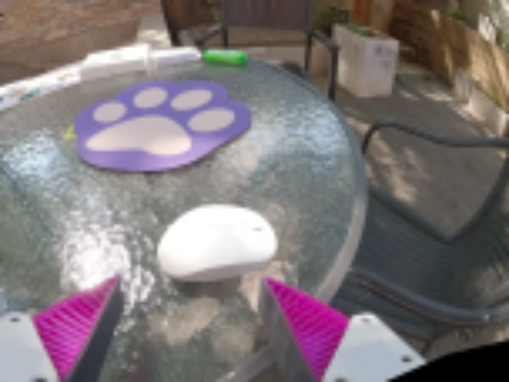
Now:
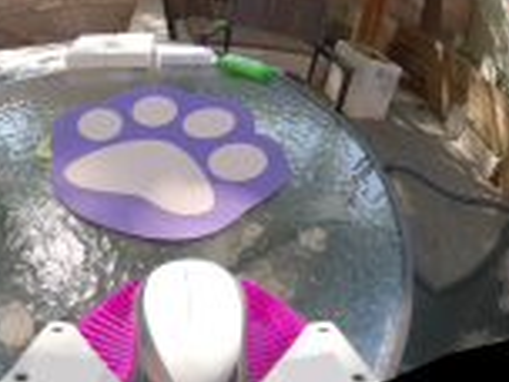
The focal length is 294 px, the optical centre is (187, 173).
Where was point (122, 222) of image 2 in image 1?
[127, 165]
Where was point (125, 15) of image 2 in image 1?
[130, 33]
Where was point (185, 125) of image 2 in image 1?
[173, 103]
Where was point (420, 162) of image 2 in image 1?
[431, 130]
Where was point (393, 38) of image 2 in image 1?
[391, 15]
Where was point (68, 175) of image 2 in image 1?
[88, 146]
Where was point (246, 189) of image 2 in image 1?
[216, 135]
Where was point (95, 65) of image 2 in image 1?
[103, 74]
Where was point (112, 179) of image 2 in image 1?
[119, 142]
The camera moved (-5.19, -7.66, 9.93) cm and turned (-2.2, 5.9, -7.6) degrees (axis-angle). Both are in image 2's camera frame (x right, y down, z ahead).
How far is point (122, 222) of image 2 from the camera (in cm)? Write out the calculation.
In image 1: (127, 165)
Lens distortion: small
Corrected for the turn = (127, 165) rotated by (2.2, -5.9, 7.6) degrees = (97, 143)
Shift in y = 143 - 222 = -79 px
Pixels from centre = 143 - 173 = -30 px
Depth = (focal length * move down - pixels from centre * move ahead) / shift = (294 * (-7.66) - (-30) * 9.93) / (-79) = (-2252.04 - (-297.9)) / (-79) = -1954.14 / (-79) = 24.7 cm
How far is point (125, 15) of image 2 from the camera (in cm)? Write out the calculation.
In image 1: (130, 33)
Lens distortion: too large to triangulate
Depth ~ 276.5 cm
